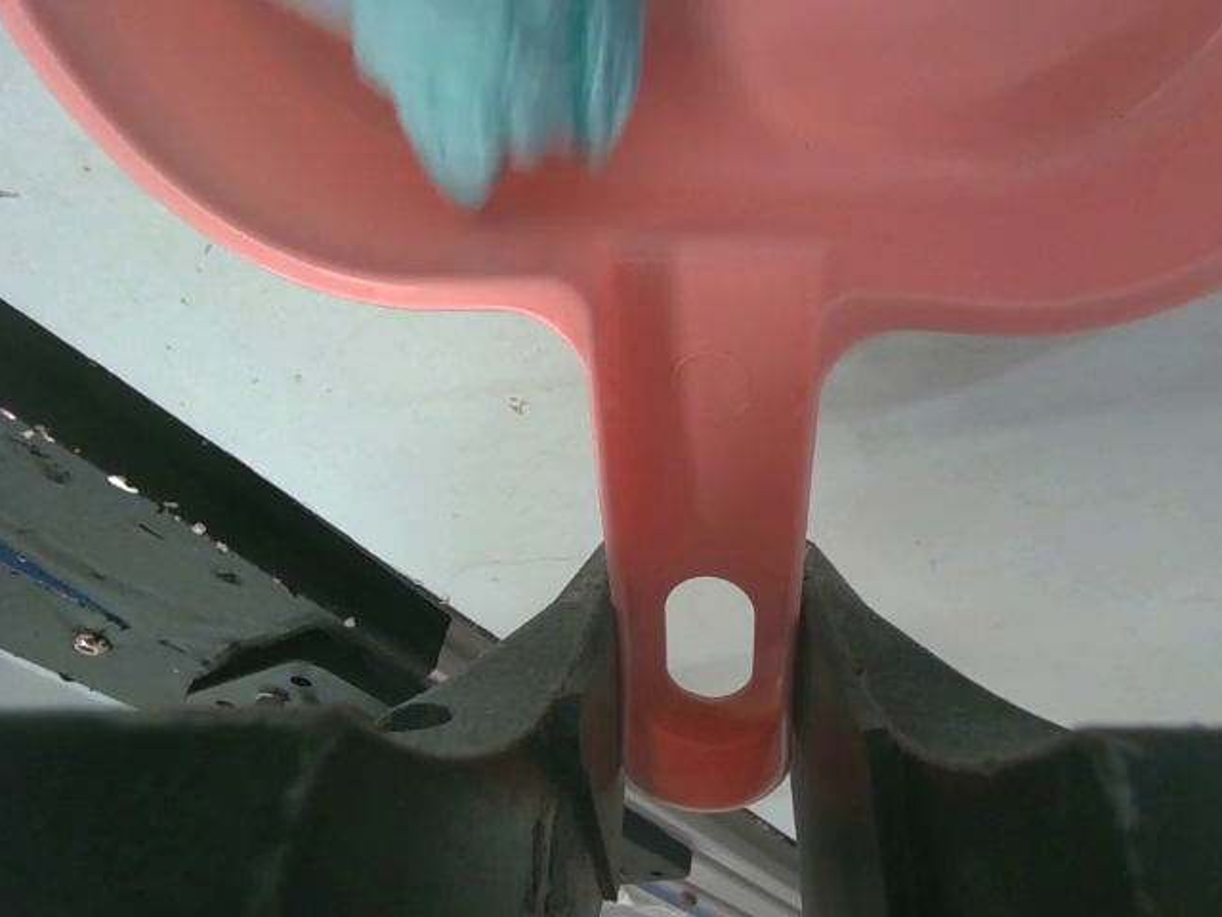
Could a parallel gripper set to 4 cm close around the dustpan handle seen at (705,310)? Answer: Yes.
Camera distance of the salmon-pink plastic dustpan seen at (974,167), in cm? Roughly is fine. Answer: Approx. 11 cm.
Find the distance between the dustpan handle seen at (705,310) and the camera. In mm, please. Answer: Approx. 95 mm.
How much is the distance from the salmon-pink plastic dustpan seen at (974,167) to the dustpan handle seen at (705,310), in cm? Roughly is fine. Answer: Approx. 4 cm.
